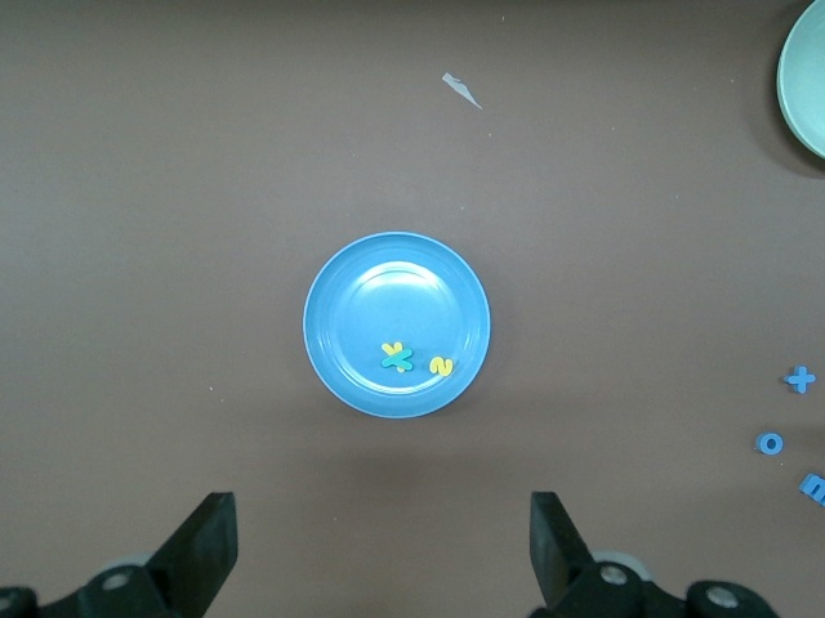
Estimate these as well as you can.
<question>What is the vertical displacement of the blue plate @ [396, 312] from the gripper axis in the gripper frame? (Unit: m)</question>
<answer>0.031 m up.</answer>
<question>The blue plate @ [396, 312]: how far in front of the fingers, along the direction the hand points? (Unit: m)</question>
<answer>About 0.384 m.</answer>
